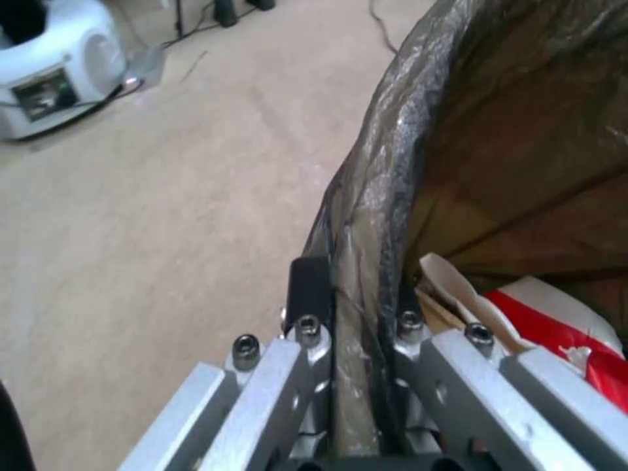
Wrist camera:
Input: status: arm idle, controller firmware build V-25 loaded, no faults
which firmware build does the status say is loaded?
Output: The loaded firmware build is V-25.
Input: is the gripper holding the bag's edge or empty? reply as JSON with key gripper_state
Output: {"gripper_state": "holding the bag's edge"}
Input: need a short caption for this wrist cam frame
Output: Robot gripper at a lined trash bin
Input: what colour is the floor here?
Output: beige
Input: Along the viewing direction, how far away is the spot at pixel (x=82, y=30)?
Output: 1160 mm.
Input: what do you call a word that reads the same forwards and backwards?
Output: It's called a palindrome.
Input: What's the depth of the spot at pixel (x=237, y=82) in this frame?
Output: 1214 mm.
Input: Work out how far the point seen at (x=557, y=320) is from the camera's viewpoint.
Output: 211 mm.
